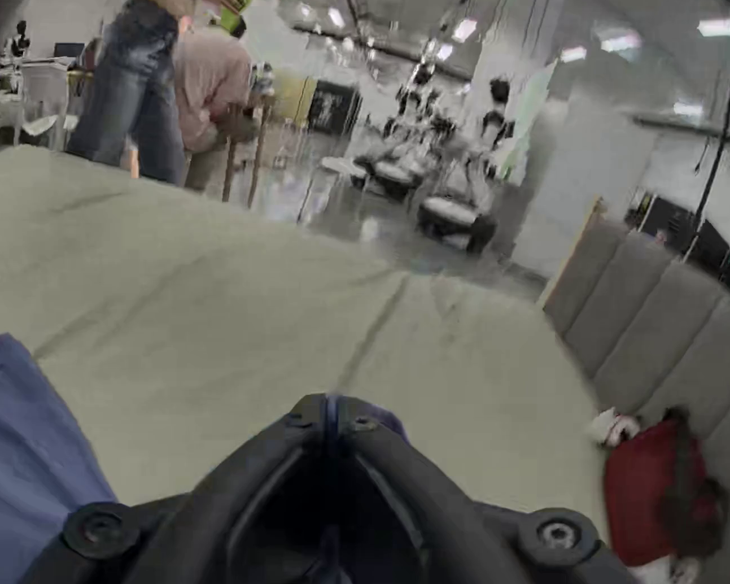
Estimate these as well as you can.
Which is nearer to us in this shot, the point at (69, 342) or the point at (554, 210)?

the point at (69, 342)

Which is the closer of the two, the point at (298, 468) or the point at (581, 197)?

the point at (298, 468)

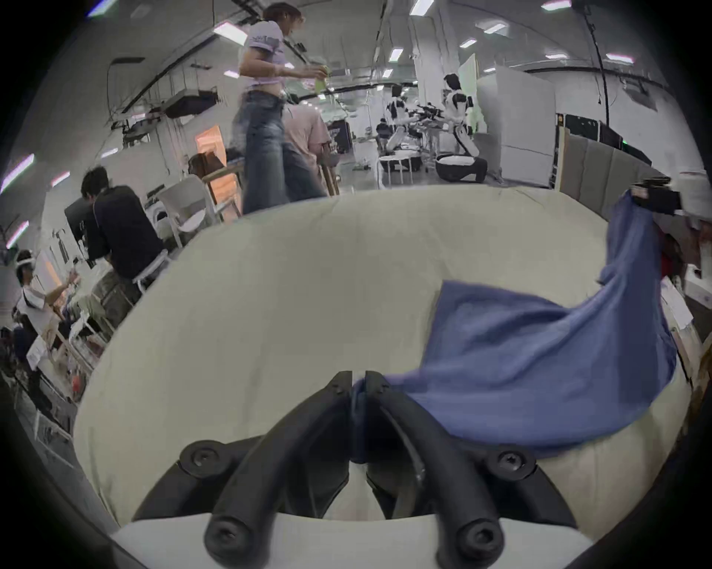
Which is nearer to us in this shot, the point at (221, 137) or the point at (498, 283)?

the point at (498, 283)

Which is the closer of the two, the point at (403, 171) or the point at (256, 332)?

the point at (256, 332)

